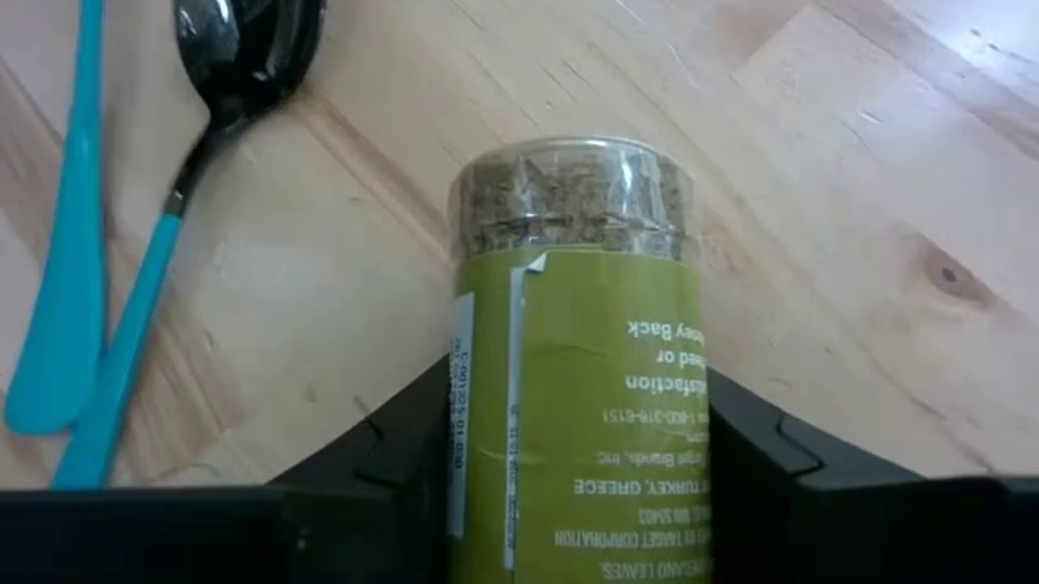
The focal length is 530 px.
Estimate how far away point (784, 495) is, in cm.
6.5
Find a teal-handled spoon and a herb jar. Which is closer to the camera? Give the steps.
Teal-handled spoon: at (163, 244), depth ≈ 12.0 cm
Herb jar: at (572, 339), depth ≈ 7.0 cm
Compare the depths: 7.0 < 12.0
Closer to the camera: herb jar
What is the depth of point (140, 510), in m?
0.04
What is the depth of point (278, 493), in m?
0.04
